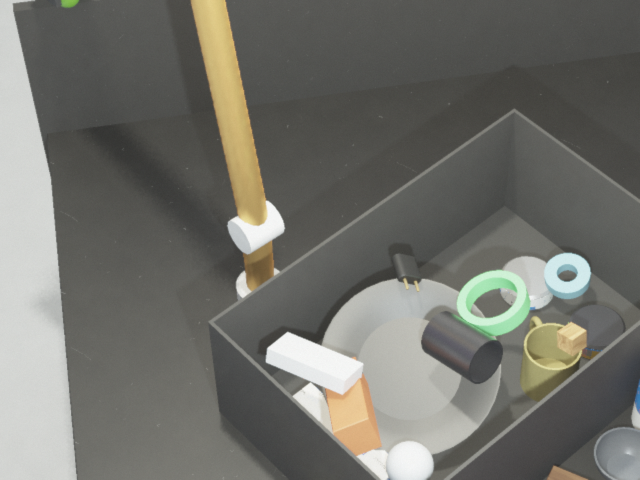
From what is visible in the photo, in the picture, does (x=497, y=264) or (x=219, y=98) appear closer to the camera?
(x=219, y=98)

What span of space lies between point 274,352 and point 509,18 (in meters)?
0.822

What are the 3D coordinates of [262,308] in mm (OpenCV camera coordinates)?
(-81, 97, 2260)

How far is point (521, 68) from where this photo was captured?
280.7cm

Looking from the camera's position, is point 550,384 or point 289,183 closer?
point 550,384

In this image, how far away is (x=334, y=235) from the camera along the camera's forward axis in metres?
2.284

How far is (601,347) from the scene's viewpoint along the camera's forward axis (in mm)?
2374

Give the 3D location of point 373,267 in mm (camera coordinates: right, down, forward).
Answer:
(81, 41, 2415)

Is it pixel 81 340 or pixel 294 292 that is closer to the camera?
pixel 294 292

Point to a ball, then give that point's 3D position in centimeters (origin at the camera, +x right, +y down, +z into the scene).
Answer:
(409,462), at (12.2, 30.3, 218.5)

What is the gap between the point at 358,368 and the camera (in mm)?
2201

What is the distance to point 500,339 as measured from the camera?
2.429 meters

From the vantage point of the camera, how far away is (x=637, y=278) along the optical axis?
2418 millimetres

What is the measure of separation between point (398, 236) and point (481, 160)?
178 mm

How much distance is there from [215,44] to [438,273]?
597 millimetres

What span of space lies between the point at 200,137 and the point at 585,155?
25.50 inches

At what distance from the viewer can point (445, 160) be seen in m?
2.374

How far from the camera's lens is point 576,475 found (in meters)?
2.224
